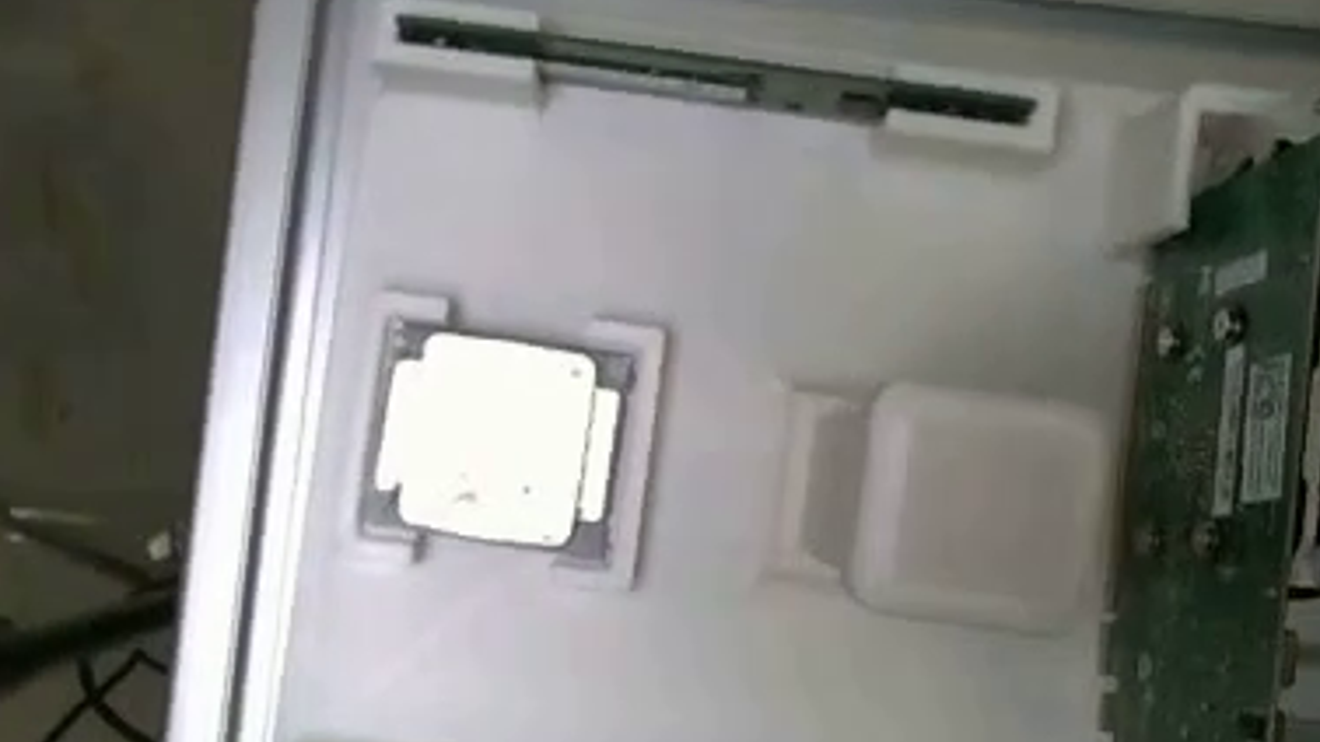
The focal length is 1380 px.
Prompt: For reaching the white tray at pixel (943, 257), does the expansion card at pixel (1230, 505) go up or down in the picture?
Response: up

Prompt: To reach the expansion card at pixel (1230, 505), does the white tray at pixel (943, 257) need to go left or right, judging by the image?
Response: right

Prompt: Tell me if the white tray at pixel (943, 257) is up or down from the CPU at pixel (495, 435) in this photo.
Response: up

